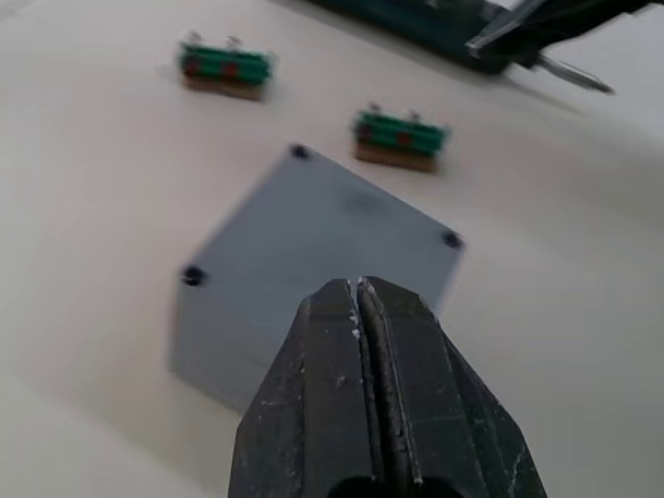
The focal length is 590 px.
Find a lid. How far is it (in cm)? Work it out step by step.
Position in the image: (320, 230)
Endpoints: (213, 398), (394, 195)
Span in the image = √((394 - 213)² + (398 - 195)²) = 272 px
True span ≈ 9.2 cm
Distance = focal length × true span / span in the image = 590 × 9.2 / 272 = 20.0 cm
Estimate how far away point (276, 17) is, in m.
0.346
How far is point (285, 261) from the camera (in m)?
0.177
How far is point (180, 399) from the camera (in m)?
0.199
